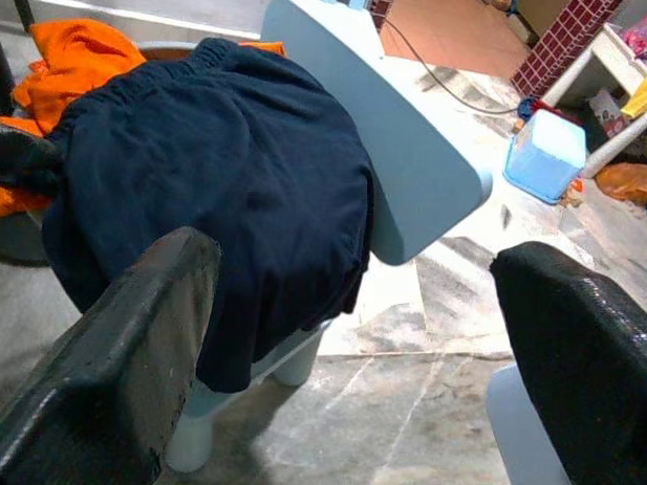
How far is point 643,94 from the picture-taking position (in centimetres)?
148.8

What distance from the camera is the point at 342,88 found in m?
0.52

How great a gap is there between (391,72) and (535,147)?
1.16m

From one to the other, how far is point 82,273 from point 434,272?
1027 mm

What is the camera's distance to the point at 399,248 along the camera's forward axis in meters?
0.54

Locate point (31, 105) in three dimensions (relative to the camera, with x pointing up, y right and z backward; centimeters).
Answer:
(12.3, -26.1, -37.6)

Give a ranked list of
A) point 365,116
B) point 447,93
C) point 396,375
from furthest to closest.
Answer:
point 447,93 > point 396,375 > point 365,116

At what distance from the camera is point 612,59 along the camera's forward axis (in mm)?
1598

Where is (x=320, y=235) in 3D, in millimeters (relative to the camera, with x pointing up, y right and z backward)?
(7, -3, -386)

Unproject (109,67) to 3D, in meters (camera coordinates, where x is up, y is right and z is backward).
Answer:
(0.174, -0.212, -0.416)

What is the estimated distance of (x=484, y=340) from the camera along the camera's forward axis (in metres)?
1.11

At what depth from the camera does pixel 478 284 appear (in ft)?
4.00

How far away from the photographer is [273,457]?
816 millimetres

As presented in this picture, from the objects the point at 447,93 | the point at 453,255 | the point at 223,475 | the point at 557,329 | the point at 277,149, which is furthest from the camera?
the point at 447,93

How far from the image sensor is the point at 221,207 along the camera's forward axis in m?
0.33

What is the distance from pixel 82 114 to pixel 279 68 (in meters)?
0.23

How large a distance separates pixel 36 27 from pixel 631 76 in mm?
1851

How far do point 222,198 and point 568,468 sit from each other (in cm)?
29.8

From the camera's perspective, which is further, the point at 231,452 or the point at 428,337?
the point at 428,337

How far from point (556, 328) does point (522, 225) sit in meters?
1.49

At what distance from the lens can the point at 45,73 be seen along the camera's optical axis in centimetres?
38.5

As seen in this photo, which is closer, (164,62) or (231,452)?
(164,62)

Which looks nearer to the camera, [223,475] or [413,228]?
[413,228]
